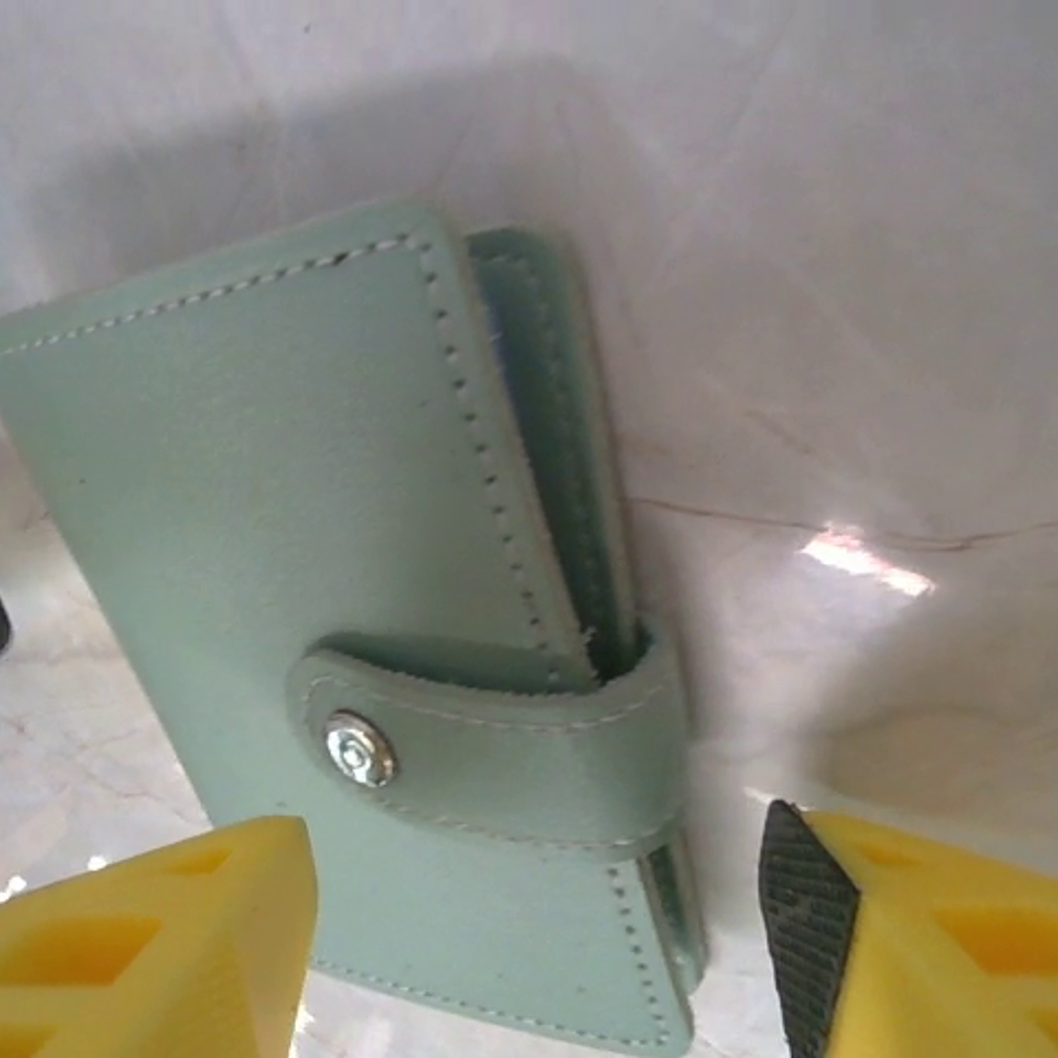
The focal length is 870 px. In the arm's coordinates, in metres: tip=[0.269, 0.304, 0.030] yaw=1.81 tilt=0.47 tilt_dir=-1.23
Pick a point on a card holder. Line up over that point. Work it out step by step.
Card holder: at (252, 527)
Where the gripper would land: (541, 858)
Offset right in the picture ≈ -0.034 m
Offset up in the picture ≈ 0.033 m
Picture right, in the arm's axes = (cos(yaw), sin(yaw)) = (cos(1.81), sin(1.81)) = (-0.237, 0.972)
Picture up, in the arm's axes = (-sin(yaw), cos(yaw)) = (-0.972, -0.237)
Move = offset right × picture right + offset up × picture up = -0.034 × (-0.237, 0.972) + 0.033 × (-0.972, -0.237) = (-0.024, -0.041) m
Target = tip + move = (0.269, 0.304) + (-0.024, -0.041) = (0.245, 0.263) m
Distance to move = √((-0.024)² + (-0.041)²) = 0.048 m
Lined up before moving (within 0.02 m)? 0.048 ≥ 0.02, so no
